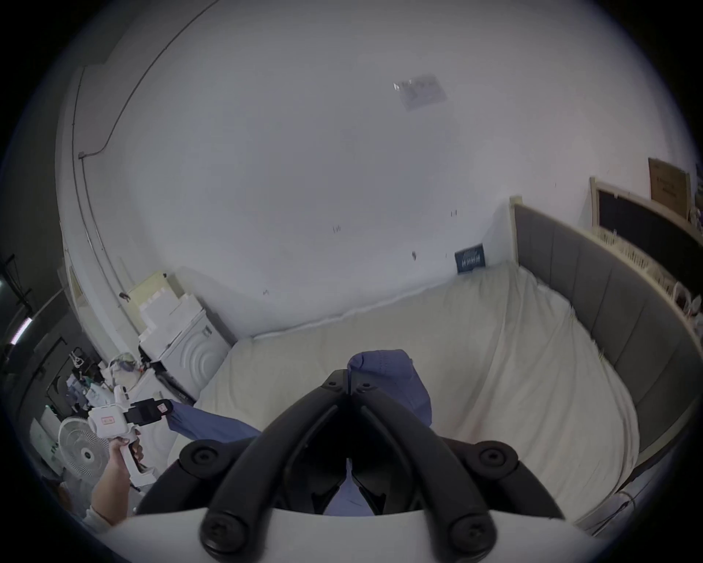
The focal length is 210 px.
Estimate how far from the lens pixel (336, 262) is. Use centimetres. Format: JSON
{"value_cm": 117.6}
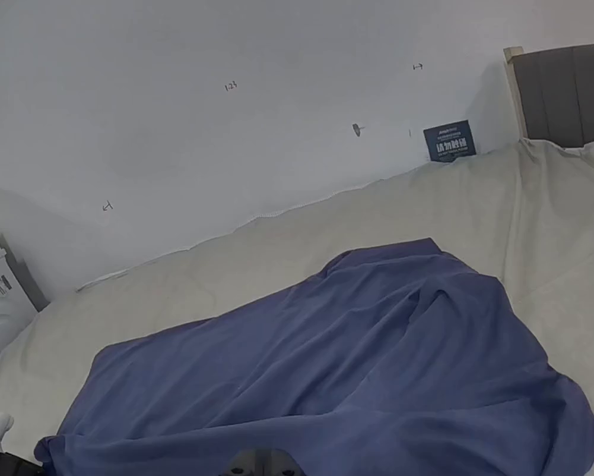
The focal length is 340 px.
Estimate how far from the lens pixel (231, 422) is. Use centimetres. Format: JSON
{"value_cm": 30.5}
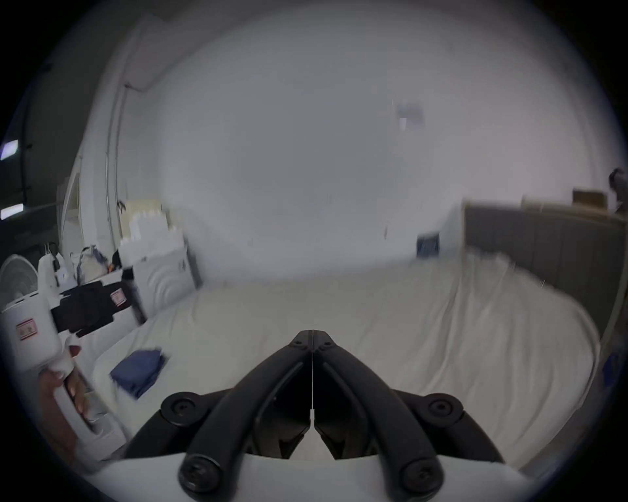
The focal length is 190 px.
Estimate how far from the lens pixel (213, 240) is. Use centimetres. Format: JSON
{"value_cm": 142.2}
